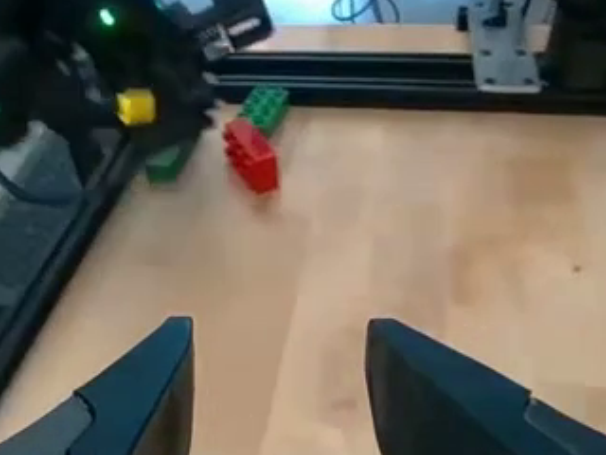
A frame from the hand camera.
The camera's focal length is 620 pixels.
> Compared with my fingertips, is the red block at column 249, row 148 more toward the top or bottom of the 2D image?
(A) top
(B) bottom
A
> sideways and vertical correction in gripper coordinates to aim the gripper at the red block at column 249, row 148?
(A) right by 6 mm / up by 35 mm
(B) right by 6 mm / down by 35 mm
B
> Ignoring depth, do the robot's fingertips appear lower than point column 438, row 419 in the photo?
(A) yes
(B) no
B
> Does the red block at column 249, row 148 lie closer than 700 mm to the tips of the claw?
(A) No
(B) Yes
B
